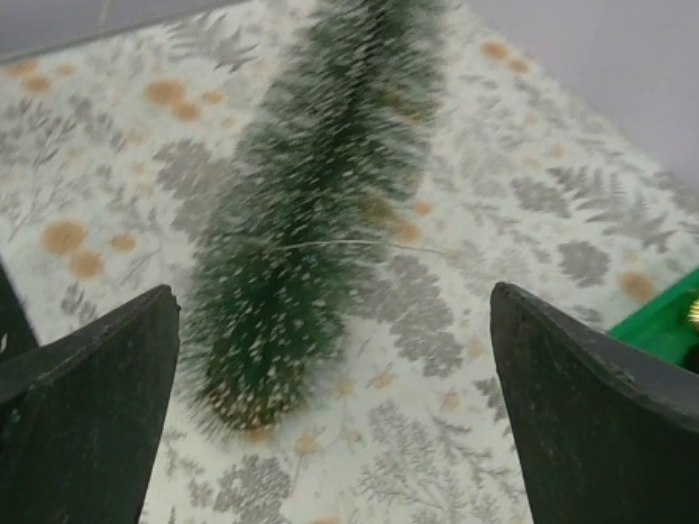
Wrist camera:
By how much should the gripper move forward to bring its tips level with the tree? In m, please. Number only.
0.160
